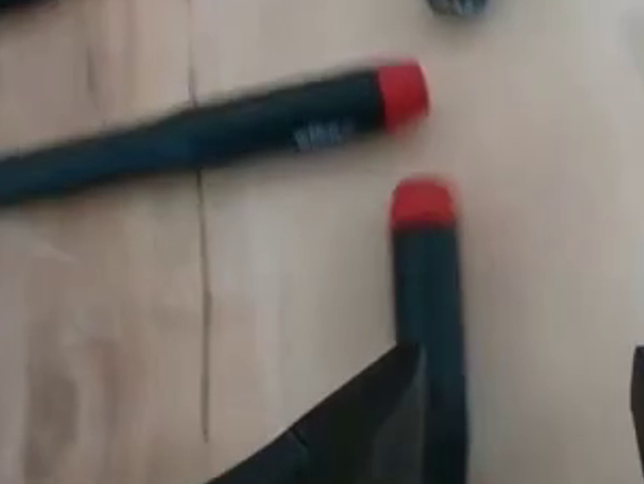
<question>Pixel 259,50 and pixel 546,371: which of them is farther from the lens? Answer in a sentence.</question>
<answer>Pixel 259,50 sits farther back.</answer>
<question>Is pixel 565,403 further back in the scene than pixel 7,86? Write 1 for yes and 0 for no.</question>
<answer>0</answer>
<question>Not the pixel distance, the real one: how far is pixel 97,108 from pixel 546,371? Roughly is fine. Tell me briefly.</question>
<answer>approx 0.11 m</answer>
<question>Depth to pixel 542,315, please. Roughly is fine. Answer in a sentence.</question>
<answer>It's roughly 0.14 m from the lens.</answer>
